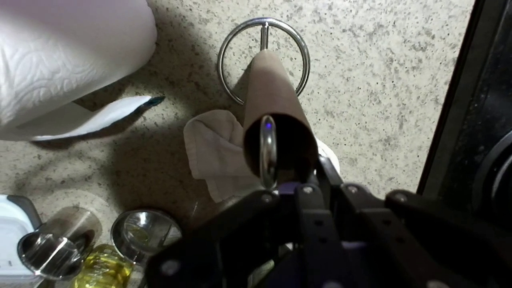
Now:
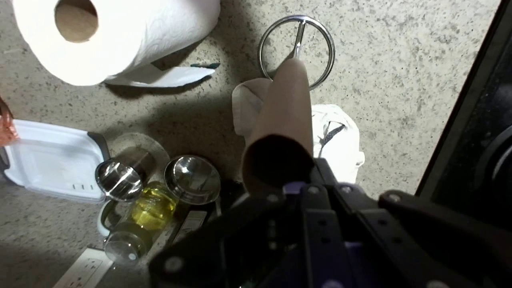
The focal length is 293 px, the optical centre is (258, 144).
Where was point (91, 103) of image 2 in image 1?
[7, 160]
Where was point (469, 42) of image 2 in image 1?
[447, 47]
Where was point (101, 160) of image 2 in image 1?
[29, 227]
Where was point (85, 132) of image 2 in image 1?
[3, 196]
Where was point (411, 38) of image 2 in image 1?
[383, 49]
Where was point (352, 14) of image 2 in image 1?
[313, 27]
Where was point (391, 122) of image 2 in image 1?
[372, 145]
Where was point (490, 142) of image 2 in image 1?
[484, 156]
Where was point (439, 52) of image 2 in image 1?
[415, 62]
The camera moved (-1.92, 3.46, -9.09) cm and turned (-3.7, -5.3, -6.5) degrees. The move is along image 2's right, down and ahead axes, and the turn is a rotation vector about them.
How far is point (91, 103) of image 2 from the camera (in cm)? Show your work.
Same point in image 1: (7, 160)
Lens distortion: small
Without the rotation = (7, 160) rotated by (3.7, 5.3, 6.5) degrees = (51, 116)
Parallax in x = 51 - 91 = -40 px
Pixels from centre = 51 - 258 = -207 px
Depth = (focal length * move right - pixels from centre * move ahead) / parallax = (293 * (-1.92) - (-207) * (-9.09)) / (-40) = (-562.56 - 1881.63) / (-40) = -2444.19 / (-40) = 61.1 cm
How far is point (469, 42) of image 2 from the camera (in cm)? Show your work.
Same point in image 1: (447, 47)
Lens distortion: small
Without the rotation = (447, 47) rotated by (3.7, 5.3, 6.5) degrees = (505, 44)
Parallax in x = 505 - 469 = 36 px
Pixels from centre = 505 - 258 = 247 px
Depth = (focal length * move right - pixels from centre * move ahead) / parallax = (293 * (-1.92) - 247 * (-9.09)) / 36 = (-562.56 - (-2245.23)) / 36 = 1682.67 / 36 = 46.7 cm
